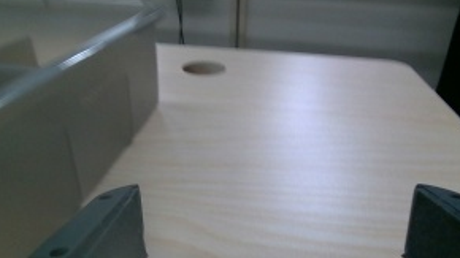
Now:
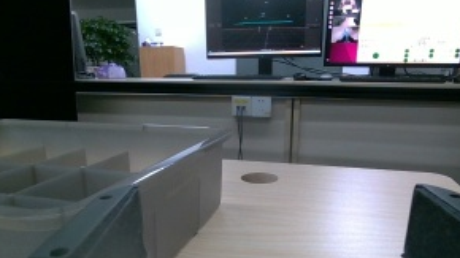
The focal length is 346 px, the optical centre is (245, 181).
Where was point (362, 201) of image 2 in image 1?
[320, 96]
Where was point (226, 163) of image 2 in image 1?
[161, 50]
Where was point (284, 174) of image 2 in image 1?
[232, 63]
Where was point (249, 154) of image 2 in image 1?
[191, 37]
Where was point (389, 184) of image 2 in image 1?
[348, 75]
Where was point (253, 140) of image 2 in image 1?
[194, 19]
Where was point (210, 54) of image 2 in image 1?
out of view
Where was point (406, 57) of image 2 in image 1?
out of view
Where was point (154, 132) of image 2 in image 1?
[61, 7]
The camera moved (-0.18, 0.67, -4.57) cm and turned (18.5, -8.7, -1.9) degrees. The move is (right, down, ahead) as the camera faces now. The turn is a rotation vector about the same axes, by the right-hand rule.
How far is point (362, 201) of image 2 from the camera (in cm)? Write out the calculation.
Match in image 1: (320, 96)
Lens distortion: small
Without the rotation = (320, 96) rotated by (-18.5, 8.7, 1.9) degrees = (376, 212)
Shift in x = 376 − 362 = 14 px
Pixels from centre = 376 − 245 = 131 px
Depth = (focal length × move right − pixels from centre × move ahead) ÷ shift = (346 × (-0.18) − 131 × (-4.57)) ÷ 14 = (-62.28 − (-598.67)) ÷ 14 = 536.39 ÷ 14 = 38.3 cm
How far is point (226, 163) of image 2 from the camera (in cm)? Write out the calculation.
Match in image 1: (161, 50)
Lens distortion: small
Without the rotation = (161, 50) rotated by (-18.5, 8.7, 1.9) degrees = (221, 168)
Shift in x = 221 − 226 = -5 px, too small to triangulate
Depth by eye ≈ 52.6 cm
